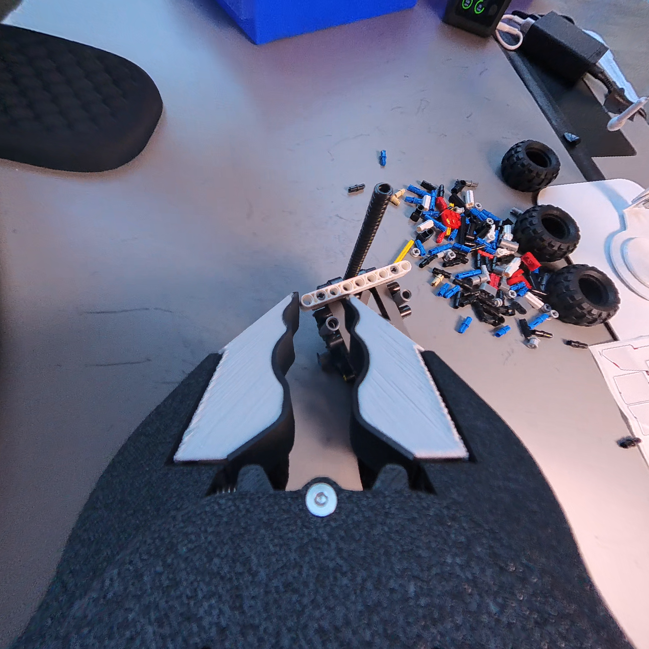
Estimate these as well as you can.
more distant of pixel (x=435, y=385) / pixel (x=22, y=202): pixel (x=22, y=202)
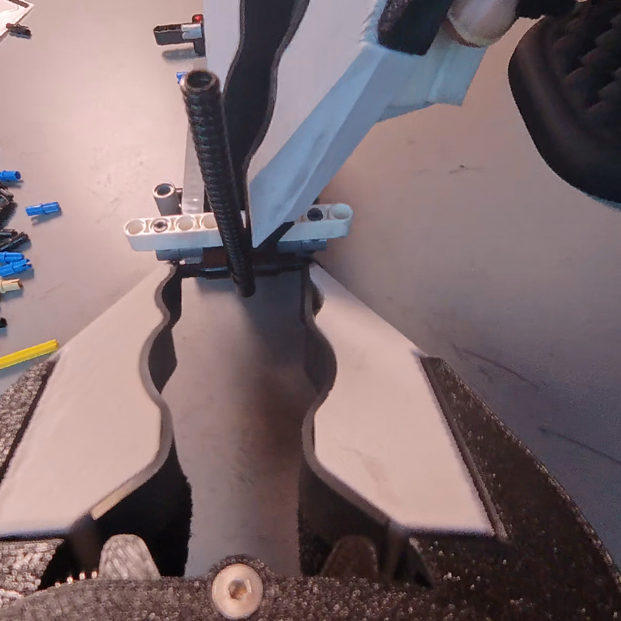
more distant of the grey table at (x=549, y=357) / the white perforated plastic beam at (x=174, y=232): grey table
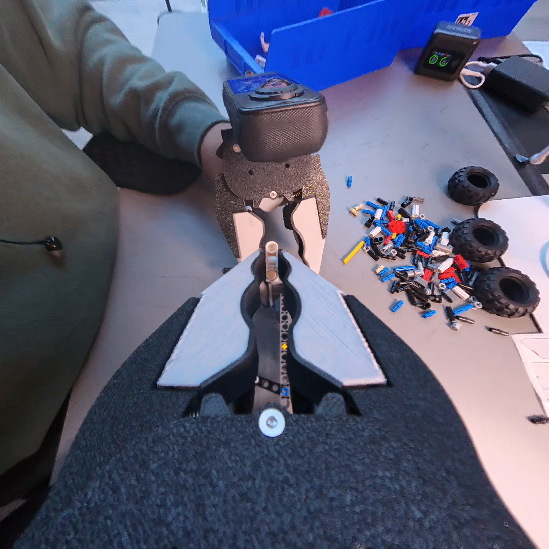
more distant of pixel (x=463, y=217) / the small white holed beam at (x=271, y=261): pixel (x=463, y=217)
